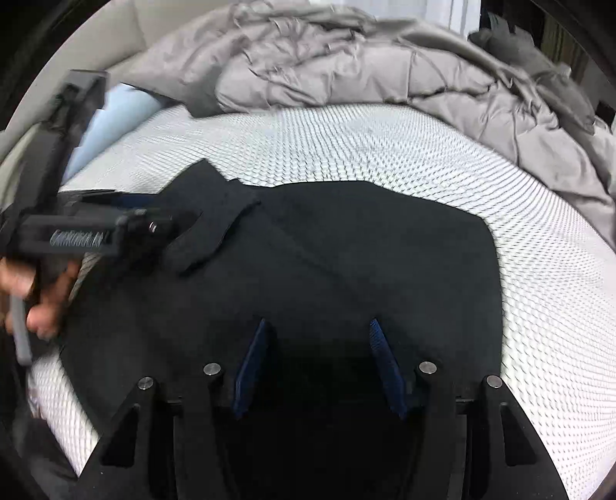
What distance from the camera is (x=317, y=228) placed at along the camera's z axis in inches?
7.01

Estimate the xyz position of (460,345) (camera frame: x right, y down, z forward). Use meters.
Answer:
(0.091, 0.052, 0.124)

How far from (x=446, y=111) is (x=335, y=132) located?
0.846 ft

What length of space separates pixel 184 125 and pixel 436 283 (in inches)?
21.38

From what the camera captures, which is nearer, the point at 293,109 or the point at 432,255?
the point at 432,255

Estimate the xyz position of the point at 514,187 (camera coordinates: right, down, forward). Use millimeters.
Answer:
(308, -119, 259)

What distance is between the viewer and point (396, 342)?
0.09 metres

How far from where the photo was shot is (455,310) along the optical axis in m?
0.14

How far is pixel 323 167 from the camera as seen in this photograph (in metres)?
0.27

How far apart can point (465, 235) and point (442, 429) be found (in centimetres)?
17.5

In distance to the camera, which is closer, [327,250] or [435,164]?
[327,250]

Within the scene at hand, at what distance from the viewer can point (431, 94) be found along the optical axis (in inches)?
14.34

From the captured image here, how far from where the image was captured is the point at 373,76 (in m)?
0.36

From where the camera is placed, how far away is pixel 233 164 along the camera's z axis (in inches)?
11.08

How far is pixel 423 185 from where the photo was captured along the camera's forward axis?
249 millimetres

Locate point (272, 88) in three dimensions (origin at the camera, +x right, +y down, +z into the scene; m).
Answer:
(-0.092, -0.359, 0.382)

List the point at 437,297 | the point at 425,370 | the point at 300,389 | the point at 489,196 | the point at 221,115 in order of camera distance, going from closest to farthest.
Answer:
the point at 425,370, the point at 300,389, the point at 437,297, the point at 489,196, the point at 221,115

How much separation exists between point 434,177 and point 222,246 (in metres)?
0.26

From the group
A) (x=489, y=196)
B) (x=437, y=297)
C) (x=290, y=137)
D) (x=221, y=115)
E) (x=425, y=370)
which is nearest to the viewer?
(x=425, y=370)

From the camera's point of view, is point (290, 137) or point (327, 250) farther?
point (290, 137)

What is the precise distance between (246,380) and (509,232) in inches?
11.26

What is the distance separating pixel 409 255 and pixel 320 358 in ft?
0.31

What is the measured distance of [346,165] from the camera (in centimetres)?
27.3
